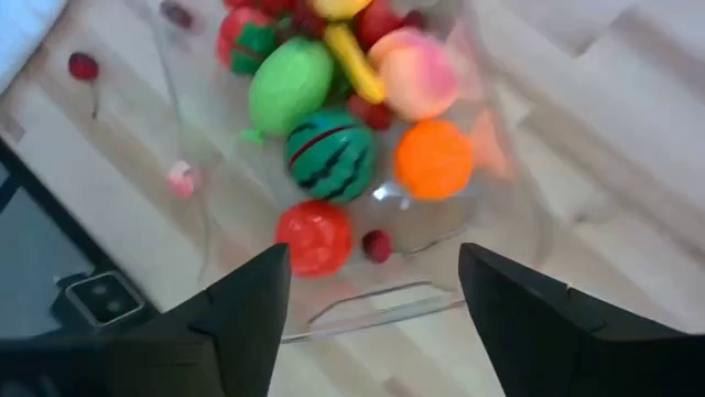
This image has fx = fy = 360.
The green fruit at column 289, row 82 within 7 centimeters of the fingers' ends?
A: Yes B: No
B

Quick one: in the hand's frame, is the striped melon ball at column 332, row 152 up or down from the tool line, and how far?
Up 0.6 centimeters.

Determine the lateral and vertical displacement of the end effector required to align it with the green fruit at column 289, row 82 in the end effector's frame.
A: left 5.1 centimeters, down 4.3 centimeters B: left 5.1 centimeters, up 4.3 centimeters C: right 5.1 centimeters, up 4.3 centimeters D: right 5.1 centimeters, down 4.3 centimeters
B

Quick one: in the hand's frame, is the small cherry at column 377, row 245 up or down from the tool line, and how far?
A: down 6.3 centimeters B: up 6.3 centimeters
A

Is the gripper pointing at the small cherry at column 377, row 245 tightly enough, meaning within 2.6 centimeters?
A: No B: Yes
A

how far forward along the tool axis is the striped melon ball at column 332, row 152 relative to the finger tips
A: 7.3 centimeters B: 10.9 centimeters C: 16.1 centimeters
B

